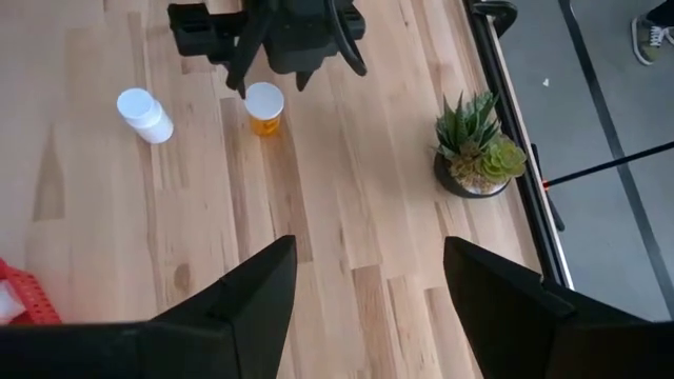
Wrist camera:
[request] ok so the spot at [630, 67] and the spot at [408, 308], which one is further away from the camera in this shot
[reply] spot at [630, 67]
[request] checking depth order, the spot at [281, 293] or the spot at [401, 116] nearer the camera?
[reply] spot at [281, 293]
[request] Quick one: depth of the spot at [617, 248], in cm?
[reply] 153.6
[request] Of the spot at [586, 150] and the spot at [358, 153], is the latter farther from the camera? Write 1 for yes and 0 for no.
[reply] 0
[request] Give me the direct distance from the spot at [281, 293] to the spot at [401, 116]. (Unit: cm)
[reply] 44.5
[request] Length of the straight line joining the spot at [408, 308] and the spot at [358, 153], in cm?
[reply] 21.5
